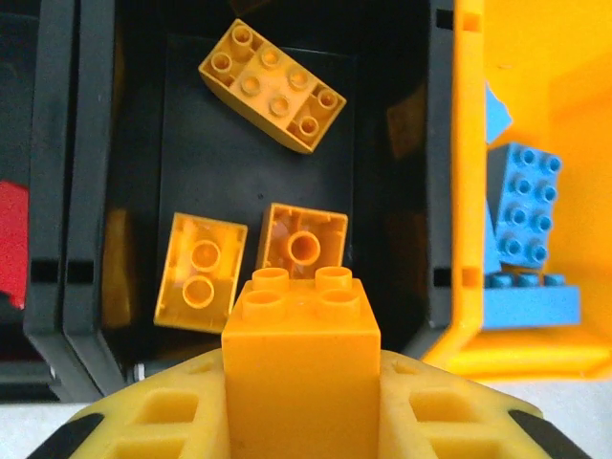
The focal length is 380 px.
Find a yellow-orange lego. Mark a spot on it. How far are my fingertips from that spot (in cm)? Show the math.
Where the fingertips would meet: pixel (303, 372), depth ~ 9.3 cm
Yellow-orange lego: pixel (300, 363), depth ~ 7.2 cm
Forward = object depth - fingertip depth = 7.2 - 9.3 = -2.1 cm
Right of the fingertips ~ -0.1 cm
Down from the fingertips ~ -1.0 cm
Total distance = sqrt(forward**2 + right**2 + down**2) = sqrt((-2.1)**2 + (-0.1)**2 + (-1.0)**2) = 2.3 cm
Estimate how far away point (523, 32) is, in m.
0.178
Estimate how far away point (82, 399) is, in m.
0.143
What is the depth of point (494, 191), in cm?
19.8
